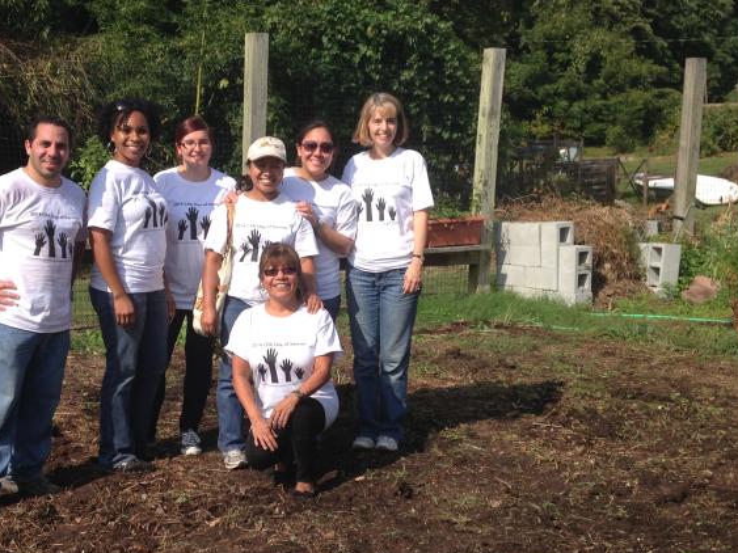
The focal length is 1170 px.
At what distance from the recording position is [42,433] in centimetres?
488

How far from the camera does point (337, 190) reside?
5.37m

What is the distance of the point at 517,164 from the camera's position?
14.1 meters

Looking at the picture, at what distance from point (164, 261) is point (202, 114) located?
5.40m

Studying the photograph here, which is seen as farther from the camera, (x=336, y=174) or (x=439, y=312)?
(x=336, y=174)

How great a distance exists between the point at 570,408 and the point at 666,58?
33.6 m

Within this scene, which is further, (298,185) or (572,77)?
(572,77)

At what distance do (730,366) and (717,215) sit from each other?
6804 mm

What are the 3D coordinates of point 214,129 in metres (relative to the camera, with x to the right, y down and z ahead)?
(-1.37, -1.31, 10.34)

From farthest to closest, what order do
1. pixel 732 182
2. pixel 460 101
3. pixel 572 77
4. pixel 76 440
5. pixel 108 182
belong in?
pixel 572 77
pixel 732 182
pixel 460 101
pixel 76 440
pixel 108 182

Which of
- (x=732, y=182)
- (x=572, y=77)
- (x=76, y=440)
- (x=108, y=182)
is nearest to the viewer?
(x=108, y=182)

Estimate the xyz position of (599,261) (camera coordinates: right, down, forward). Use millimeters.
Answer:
(2190, -141, 11404)

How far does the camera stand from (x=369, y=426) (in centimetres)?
572

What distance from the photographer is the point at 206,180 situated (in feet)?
17.6

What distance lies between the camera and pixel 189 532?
457 centimetres

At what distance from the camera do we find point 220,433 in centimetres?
533

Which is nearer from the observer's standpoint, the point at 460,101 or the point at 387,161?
the point at 387,161

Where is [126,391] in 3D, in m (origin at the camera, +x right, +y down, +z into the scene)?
(-1.09, 0.51, 5.17)

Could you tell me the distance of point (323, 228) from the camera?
528cm

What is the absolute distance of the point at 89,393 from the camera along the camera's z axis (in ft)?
22.1

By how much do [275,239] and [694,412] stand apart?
293 cm

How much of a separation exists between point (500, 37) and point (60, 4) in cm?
1035

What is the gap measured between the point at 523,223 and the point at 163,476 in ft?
20.1
